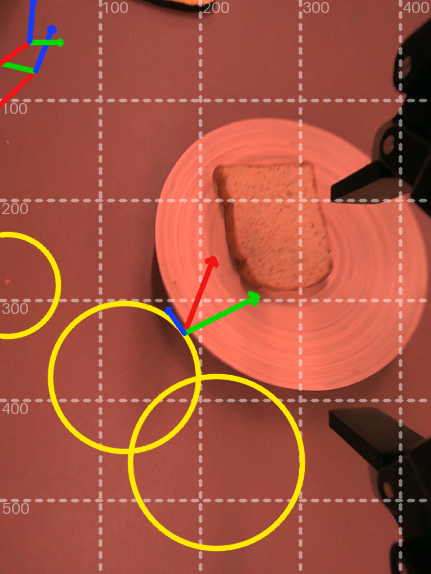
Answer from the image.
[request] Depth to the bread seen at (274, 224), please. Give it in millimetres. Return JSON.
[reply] {"estimate_mm": 369}
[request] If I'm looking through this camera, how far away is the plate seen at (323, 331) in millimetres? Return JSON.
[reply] {"estimate_mm": 362}
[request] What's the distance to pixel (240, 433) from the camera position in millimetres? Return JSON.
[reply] {"estimate_mm": 334}
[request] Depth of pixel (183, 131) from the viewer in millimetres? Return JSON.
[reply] {"estimate_mm": 425}
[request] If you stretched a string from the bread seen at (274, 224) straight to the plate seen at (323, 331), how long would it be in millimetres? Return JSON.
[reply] {"estimate_mm": 123}
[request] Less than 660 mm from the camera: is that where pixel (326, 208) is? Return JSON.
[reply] {"estimate": true}
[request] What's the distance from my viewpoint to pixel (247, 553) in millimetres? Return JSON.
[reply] {"estimate_mm": 303}
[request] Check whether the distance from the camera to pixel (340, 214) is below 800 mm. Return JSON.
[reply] {"estimate": true}
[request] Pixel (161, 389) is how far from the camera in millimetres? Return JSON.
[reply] {"estimate_mm": 330}
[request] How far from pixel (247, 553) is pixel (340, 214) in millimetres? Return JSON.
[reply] {"estimate_mm": 359}
